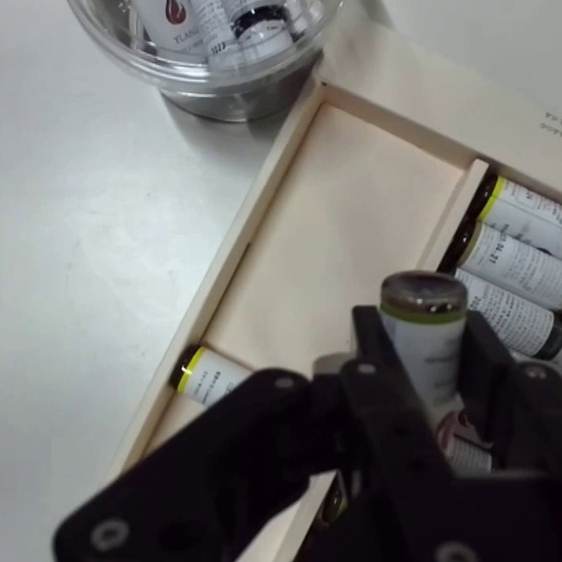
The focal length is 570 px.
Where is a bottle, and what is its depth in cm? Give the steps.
Pixel: (489, 254)
Edges: (523, 297), (544, 252)
Size in pixels = sqrt((544 - 523)^2 + (297 - 252)^2) = 50 px
Physical size ≈ 2.3 cm
Depth = focal length * physical size / size in pixels = 570 * 2.3 / 50 = 26.2 cm
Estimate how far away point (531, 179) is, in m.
0.27
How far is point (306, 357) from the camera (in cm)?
28.7
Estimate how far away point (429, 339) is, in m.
0.16
